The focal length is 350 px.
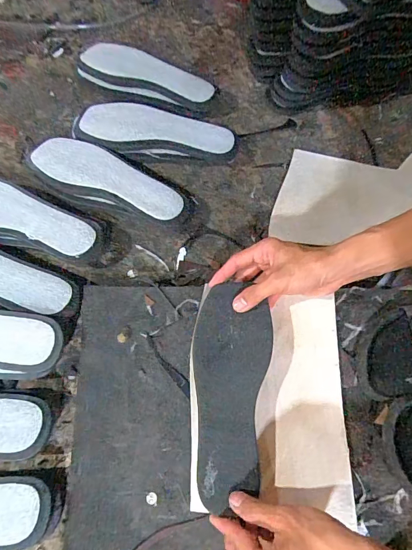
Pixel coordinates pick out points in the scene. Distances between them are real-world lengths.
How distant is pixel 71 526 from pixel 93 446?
0.08 meters

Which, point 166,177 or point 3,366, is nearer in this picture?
point 3,366

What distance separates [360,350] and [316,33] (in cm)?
43.2

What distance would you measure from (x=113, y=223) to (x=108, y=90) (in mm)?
249

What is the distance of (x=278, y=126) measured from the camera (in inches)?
24.02

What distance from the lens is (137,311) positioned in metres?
0.44

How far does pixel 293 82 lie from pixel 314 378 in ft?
1.52

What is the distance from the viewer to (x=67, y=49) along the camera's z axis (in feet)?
2.13

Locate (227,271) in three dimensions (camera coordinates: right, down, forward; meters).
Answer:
(0.027, -0.005, 0.439)

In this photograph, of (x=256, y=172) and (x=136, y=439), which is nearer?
(x=136, y=439)

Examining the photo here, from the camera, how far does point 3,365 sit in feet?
1.29

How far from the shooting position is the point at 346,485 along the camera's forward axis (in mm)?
383

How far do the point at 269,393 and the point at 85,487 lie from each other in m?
0.23

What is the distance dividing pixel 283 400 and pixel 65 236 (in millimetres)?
344

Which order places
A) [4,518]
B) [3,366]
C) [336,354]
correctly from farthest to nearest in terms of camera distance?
[336,354] > [3,366] > [4,518]

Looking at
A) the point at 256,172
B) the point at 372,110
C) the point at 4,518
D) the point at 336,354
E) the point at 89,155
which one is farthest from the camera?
the point at 372,110

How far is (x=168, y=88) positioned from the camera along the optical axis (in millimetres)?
583

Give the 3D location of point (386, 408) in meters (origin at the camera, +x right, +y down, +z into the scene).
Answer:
(0.209, 0.156, 0.414)

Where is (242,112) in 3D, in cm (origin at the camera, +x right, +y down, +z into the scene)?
(6.1, -27.5, 61.1)

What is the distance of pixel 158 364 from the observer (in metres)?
0.42

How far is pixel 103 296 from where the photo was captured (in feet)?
1.45

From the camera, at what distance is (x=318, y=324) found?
0.46 metres

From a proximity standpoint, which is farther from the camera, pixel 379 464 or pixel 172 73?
pixel 172 73
